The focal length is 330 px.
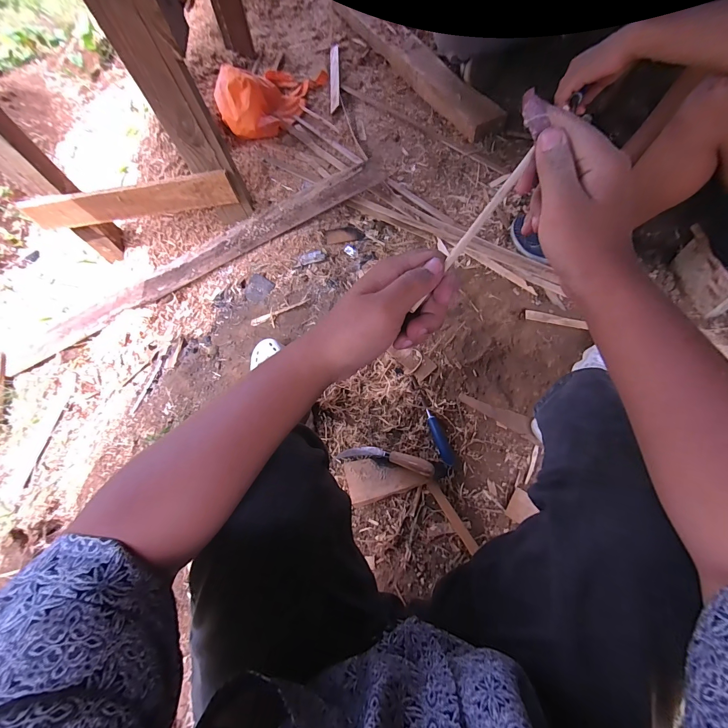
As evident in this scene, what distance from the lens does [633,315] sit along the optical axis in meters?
0.236

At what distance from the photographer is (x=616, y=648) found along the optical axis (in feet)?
0.850

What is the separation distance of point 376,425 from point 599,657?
20.25 inches

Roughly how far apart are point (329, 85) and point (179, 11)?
2.838 ft

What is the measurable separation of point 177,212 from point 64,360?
772 millimetres

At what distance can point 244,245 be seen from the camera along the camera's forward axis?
1074 millimetres

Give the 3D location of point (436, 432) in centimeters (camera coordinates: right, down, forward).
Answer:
(15.7, 15.0, 70.9)

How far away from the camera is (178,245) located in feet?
3.864

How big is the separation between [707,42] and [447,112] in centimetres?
95.6

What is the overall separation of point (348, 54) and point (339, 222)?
3.704 feet

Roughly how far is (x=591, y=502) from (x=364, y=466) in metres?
0.451

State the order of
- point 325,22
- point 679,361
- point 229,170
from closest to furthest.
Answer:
1. point 679,361
2. point 229,170
3. point 325,22

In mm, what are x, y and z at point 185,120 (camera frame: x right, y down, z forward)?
(-469, -640, 858)

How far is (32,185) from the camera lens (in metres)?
1.015

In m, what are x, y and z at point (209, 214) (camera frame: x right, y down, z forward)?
(-0.535, -0.520, 1.133)

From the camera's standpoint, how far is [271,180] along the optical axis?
1.125 metres

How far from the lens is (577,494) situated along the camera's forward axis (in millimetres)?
313

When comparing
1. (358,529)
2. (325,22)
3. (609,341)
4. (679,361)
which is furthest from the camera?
(325,22)

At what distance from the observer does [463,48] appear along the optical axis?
3.937 ft

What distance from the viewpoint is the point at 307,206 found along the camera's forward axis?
102.3 centimetres

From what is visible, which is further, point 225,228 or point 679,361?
point 225,228

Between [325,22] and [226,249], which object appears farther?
[325,22]
